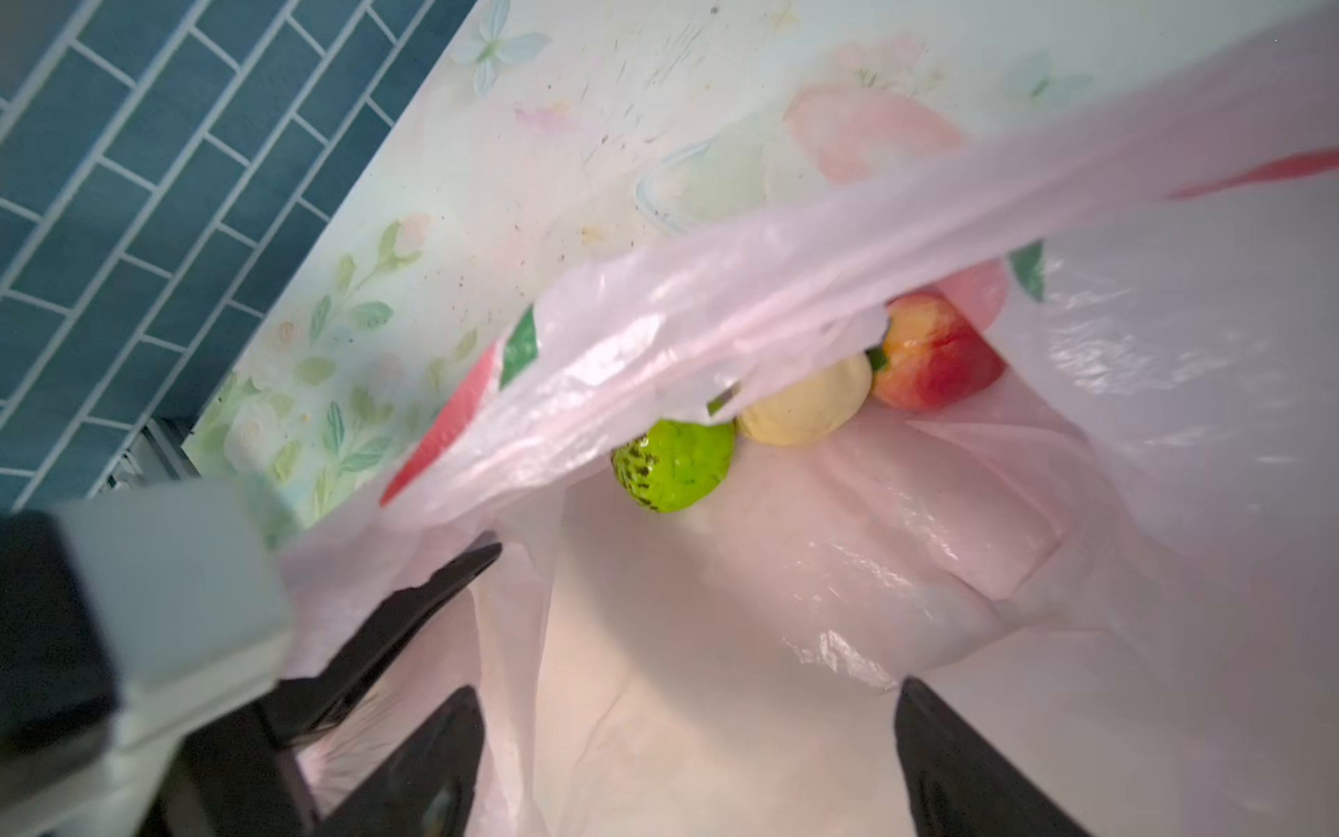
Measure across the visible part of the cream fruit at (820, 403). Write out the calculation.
Actual size ≈ 7.1 cm
Opposite edges: (750, 439), (873, 376)
Size in the image = sqrt((873 - 750)^2 + (439 - 376)^2) = 138 px
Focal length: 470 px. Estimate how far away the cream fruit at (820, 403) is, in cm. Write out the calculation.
Distance = focal length * actual size / size in the image = 470 * 7.1 / 138 = 24.2 cm
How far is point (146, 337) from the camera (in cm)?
46.0
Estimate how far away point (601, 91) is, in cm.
41.4
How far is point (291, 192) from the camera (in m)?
0.493
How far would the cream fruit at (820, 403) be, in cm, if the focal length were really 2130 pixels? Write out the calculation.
Distance = focal length * actual size / size in the image = 2130 * 7.1 / 138 = 109.6 cm
